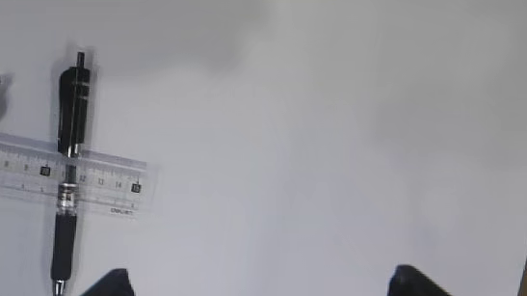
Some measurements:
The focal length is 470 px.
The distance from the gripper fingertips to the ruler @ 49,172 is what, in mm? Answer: Approximately 196 mm
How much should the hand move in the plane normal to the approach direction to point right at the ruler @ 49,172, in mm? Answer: Left: 117 mm, down: 34 mm
